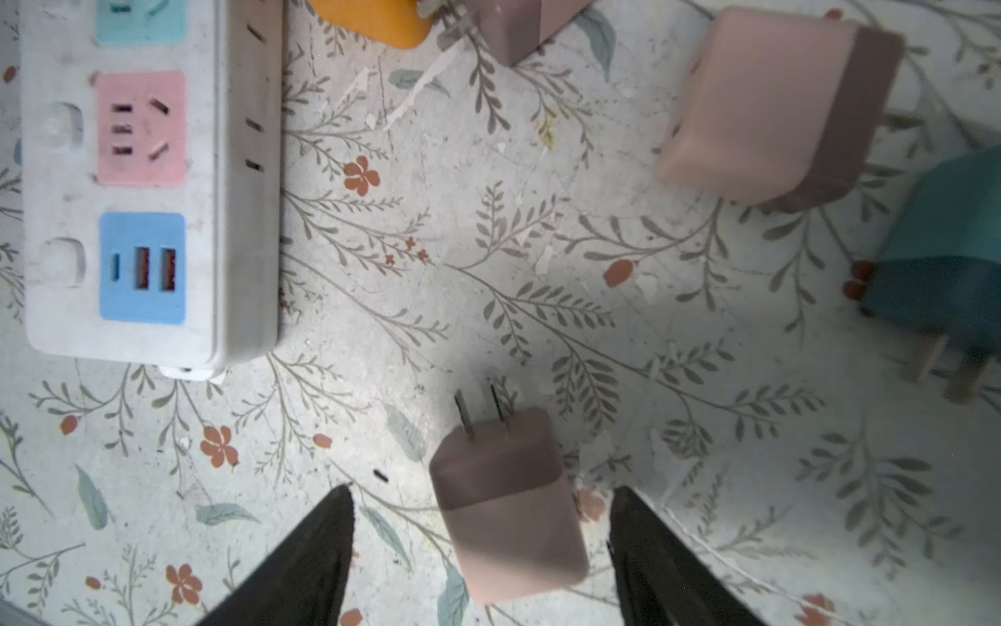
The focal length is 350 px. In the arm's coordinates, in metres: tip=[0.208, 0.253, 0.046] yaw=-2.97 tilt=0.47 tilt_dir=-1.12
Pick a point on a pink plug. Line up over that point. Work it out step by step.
Pink plug: at (509, 509)
Where the gripper would land: (492, 483)
Gap right in the picture: about 0.005 m
Gap up in the picture: about -0.007 m
Picture right, in the arm's axes = (cos(yaw), sin(yaw)) = (cos(-2.97), sin(-2.97)) = (-0.985, -0.171)
Picture up, in the arm's axes = (-sin(yaw), cos(yaw)) = (0.171, -0.985)
Move = gap right * picture right + gap up * picture up = 0.005 * (-0.985, -0.171) + (-0.007) * (0.171, -0.985) = (-0.006, 0.006) m
Target = tip + move = (0.208, 0.253) + (-0.006, 0.006) = (0.202, 0.259) m
Distance to move = sqrt((-0.006)^2 + 0.006^2) = 0.008 m
Lined up before moving (within 0.02 m)? 0.008 < 0.02, so yes
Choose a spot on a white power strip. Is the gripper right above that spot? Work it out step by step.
White power strip: at (239, 217)
Where the gripper would land: (492, 483)
Gap right in the picture: about -0.088 m
Gap up in the picture: about 0.079 m
Picture right, in the arm's axes = (cos(yaw), sin(yaw)) = (cos(-2.97), sin(-2.97)) = (-0.985, -0.171)
Picture up, in the arm's axes = (-sin(yaw), cos(yaw)) = (0.171, -0.985)
Move = gap right * picture right + gap up * picture up = -0.088 * (-0.985, -0.171) + 0.079 * (0.171, -0.985) = (0.100, -0.063) m
Target = tip + move = (0.208, 0.253) + (0.100, -0.063) = (0.308, 0.190) m
Distance to move = sqrt(0.100^2 + (-0.063)^2) = 0.118 m
Lined up (within 0.02 m)? 0.118 >= 0.02, so no
